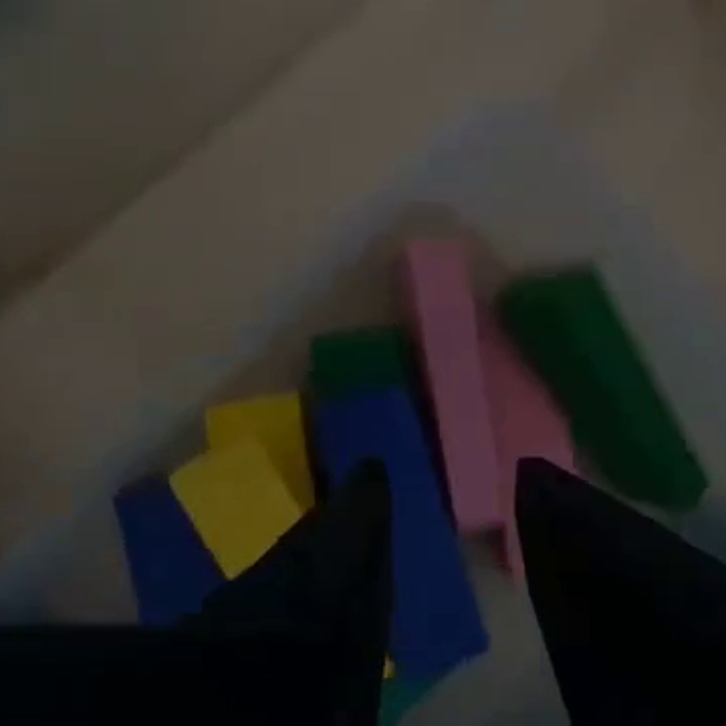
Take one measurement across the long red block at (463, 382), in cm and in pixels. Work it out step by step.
Actual size ≈ 1.3 cm
Edges: (431, 389), (482, 379)
Size in pixels = √((482 - 431)² + (389 - 379)²) = 52 px
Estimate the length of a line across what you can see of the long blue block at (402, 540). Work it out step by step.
Actual size ≈ 7.4 cm
Edges: (355, 396), (446, 670)
Size in pixels = √((446 - 355)² + (670 - 396)²) = 289 px
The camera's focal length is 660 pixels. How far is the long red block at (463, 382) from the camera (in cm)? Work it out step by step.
Distance = focal length × actual size / size in pixels = 660 × 1.3 / 52 = 16.5 cm
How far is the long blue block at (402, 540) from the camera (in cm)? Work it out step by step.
Distance = focal length × actual size / size in pixels = 660 × 7.4 / 289 = 16.9 cm
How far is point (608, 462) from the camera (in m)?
0.182
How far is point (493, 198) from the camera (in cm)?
19.2
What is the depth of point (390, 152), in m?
0.186
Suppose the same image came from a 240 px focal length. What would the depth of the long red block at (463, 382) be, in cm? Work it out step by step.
Distance = focal length × actual size / size in pixels = 240 × 1.3 / 52 = 6.0 cm
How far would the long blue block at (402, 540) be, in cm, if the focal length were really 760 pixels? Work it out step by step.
Distance = focal length × actual size / size in pixels = 760 × 7.4 / 289 = 19.5 cm
